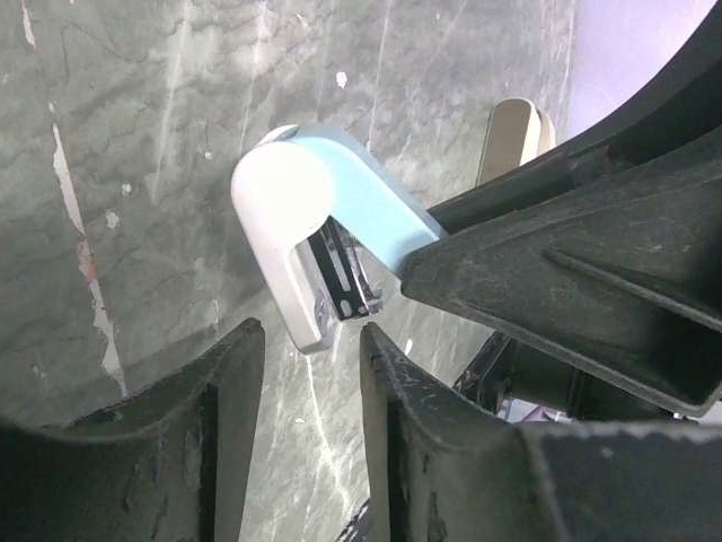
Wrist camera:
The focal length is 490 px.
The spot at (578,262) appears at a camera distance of 122 millimetres.
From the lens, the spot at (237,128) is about 151 millimetres away.
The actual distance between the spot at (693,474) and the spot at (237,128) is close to 145 millimetres.
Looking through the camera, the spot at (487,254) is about 123 millimetres away.
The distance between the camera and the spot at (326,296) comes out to 139 millimetres.
